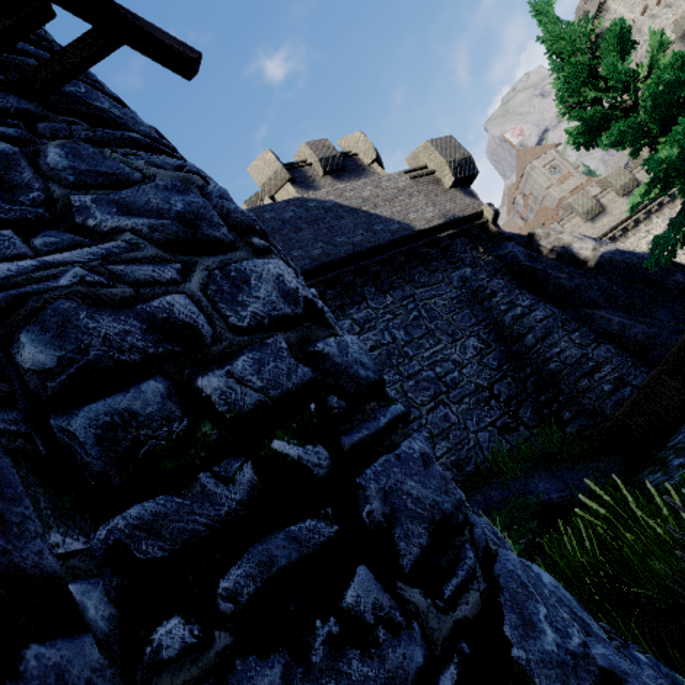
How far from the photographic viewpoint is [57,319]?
61.1 inches

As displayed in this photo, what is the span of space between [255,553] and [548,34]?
58.0 feet

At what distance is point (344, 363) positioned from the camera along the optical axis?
89.6 inches

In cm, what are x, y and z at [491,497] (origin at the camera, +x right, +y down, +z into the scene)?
(317, 330, 996)

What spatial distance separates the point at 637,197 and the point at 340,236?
9282 millimetres

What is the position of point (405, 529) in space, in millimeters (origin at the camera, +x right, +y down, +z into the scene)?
(248, 735, 1831)

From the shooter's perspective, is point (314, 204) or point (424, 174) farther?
point (424, 174)

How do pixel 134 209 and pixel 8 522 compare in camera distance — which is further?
pixel 134 209

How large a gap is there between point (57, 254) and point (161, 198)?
0.64 metres

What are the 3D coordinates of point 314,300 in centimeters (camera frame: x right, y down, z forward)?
(-16, -23, 261)

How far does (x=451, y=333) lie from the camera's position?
43.9ft

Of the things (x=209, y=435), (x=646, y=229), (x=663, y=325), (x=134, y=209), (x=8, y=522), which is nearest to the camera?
(x=8, y=522)

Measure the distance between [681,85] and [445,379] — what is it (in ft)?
31.7

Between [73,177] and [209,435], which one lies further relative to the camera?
[73,177]

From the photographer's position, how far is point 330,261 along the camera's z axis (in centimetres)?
1278

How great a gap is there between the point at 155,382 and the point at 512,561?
1704mm

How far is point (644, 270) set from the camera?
587 inches

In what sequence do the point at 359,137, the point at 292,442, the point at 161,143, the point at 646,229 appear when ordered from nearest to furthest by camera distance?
the point at 292,442, the point at 161,143, the point at 359,137, the point at 646,229

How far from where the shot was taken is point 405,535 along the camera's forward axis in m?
1.81

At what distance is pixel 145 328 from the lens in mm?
1765

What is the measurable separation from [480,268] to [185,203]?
14.0 m

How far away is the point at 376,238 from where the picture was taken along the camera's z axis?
13892 mm

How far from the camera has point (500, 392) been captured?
41.7ft
